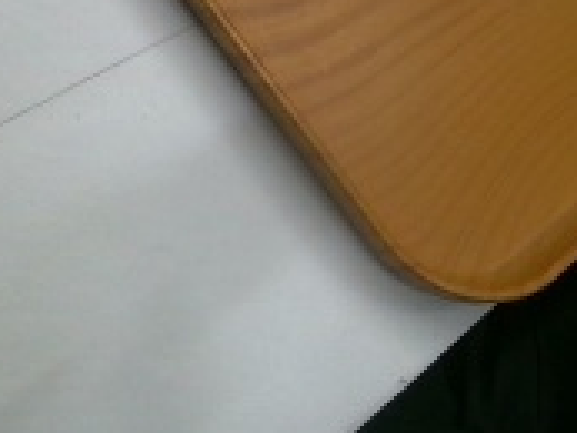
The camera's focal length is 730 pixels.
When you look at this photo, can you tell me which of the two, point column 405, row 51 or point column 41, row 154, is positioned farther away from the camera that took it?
Point column 405, row 51.
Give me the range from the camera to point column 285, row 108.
Approximately 18.3 cm.
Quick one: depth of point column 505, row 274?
Approximately 19.0 cm.
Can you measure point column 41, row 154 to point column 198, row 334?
Approximately 5.6 cm.
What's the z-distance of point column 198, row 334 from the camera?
Approximately 16.5 cm.
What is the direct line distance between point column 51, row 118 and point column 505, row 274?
Approximately 12.1 cm.
